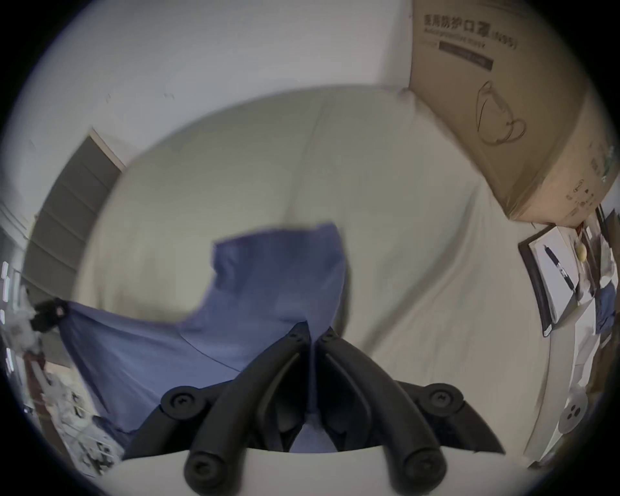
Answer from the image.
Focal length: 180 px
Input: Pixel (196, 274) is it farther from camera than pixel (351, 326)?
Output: Yep
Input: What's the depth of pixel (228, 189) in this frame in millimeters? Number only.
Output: 291
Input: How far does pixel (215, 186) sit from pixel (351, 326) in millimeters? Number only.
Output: 322
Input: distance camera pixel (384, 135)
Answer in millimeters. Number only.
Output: 296
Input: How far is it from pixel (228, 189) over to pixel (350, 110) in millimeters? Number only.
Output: 339
